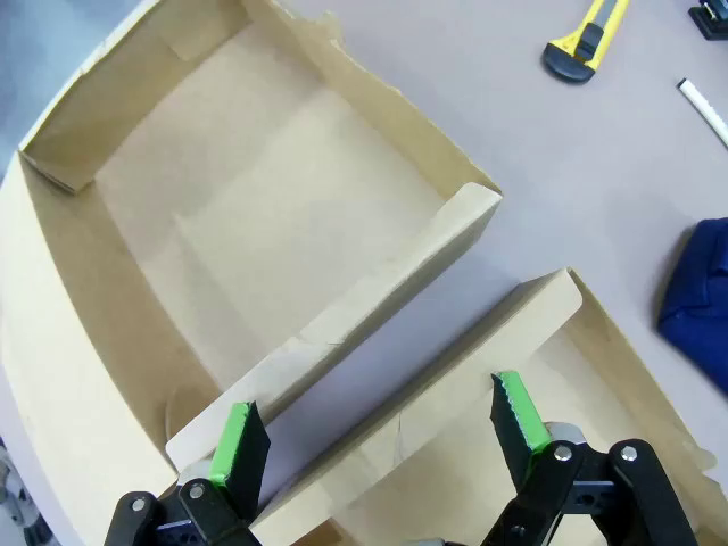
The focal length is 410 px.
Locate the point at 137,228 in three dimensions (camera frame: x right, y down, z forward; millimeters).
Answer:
(-164, -37, 266)

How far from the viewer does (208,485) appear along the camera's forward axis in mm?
87

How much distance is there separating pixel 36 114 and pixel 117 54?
0.20 m

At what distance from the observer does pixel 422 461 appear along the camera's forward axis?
0.23 m

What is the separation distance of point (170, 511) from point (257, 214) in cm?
19.8

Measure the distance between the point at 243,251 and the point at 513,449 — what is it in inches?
7.91

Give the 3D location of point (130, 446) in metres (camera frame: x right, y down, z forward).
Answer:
(-0.114, 0.081, 0.167)

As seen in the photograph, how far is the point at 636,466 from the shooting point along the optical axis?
75mm

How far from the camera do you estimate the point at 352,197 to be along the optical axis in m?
0.25

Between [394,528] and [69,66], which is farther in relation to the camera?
[69,66]

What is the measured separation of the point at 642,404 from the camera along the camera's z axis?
0.18 meters

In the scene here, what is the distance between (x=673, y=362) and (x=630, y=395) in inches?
2.28

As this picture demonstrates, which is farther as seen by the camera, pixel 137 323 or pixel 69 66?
pixel 69 66

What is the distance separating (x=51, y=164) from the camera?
0.23 metres

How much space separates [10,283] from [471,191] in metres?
0.26

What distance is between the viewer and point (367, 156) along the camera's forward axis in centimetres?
24.7

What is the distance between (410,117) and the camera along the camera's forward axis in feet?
0.59

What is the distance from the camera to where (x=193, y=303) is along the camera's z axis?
0.26 m

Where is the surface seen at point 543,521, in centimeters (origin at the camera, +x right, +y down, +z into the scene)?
(3.6, 4.9, 6.7)

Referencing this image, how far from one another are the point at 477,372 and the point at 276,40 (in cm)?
25.4
